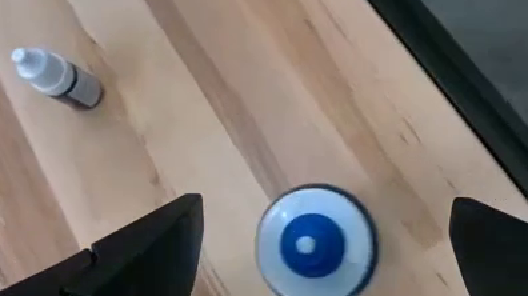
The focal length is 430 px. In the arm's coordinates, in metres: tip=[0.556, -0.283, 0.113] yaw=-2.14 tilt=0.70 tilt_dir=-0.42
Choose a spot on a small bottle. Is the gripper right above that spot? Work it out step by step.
Small bottle: pixel (55, 75)
Where the gripper would land: (336, 219)
Gap right in the picture ≈ -0.124 m
Gap up in the picture ≈ 0.075 m
Picture right, in the arm's axes = (cos(yaw), sin(yaw)) = (cos(-2.14), sin(-2.14)) = (-0.539, -0.842)
Picture up, in the arm's axes = (-sin(yaw), cos(yaw)) = (0.842, -0.539)
Move = gap right × picture right + gap up × picture up = -0.124 × (-0.539, -0.842) + 0.075 × (0.842, -0.539) = (0.130, 0.064) m
New position = tip + move = (0.556, -0.283) + (0.130, 0.064) = (0.686, -0.219) m
Distance to move = √(0.130² + 0.064²) = 0.145 m
Lined up (within 0.02 m)? 0.145 ≥ 0.02, so no
